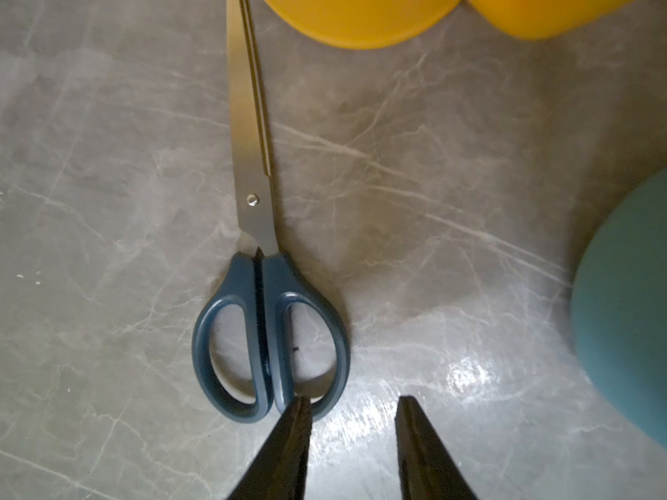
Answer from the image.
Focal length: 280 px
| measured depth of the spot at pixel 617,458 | 12 centimeters |
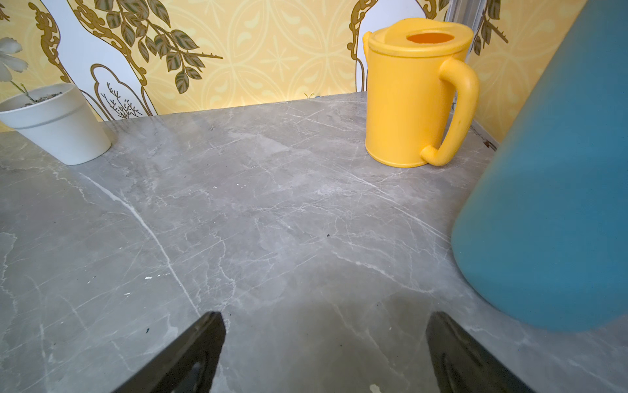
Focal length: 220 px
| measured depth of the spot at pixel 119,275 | 21 centimeters |
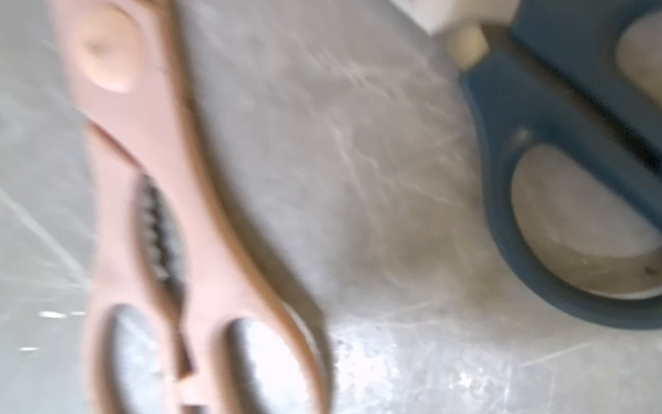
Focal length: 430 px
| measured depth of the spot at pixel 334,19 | 10 centimeters |
